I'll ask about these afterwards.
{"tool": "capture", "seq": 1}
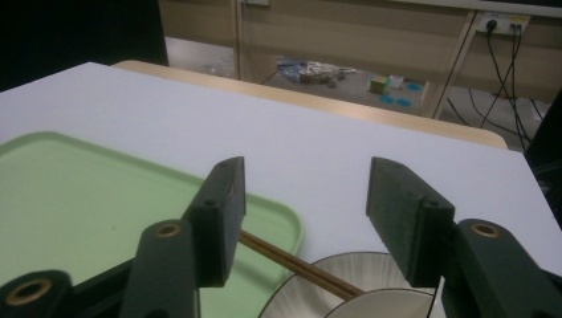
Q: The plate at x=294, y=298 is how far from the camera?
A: 0.6 feet
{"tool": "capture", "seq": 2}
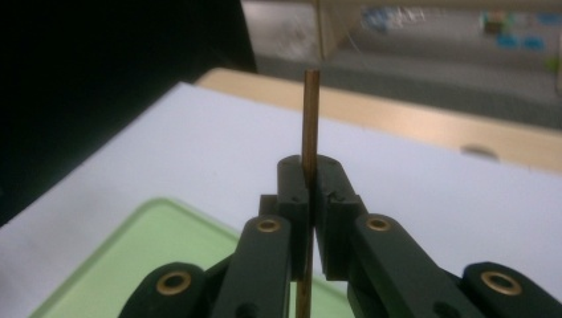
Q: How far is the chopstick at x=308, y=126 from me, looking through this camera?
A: 0.3 feet
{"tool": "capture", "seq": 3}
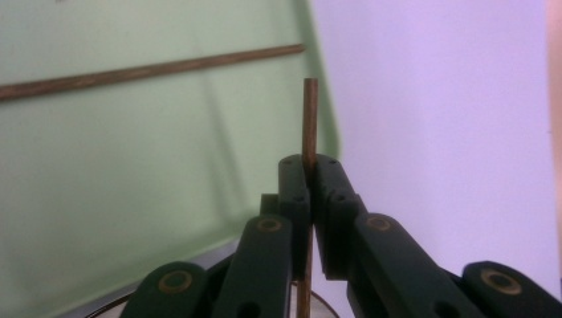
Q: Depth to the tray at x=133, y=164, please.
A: 0.4 feet
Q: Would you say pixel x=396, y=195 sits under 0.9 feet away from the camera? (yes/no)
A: Yes
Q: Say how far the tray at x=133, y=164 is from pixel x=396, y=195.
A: 0.5 feet
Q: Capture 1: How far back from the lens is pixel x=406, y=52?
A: 4.6 feet
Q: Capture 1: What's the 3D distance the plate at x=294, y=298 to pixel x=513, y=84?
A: 5.0 feet
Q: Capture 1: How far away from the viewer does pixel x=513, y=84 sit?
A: 4.1 feet
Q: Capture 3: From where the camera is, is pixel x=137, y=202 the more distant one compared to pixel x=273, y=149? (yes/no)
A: No
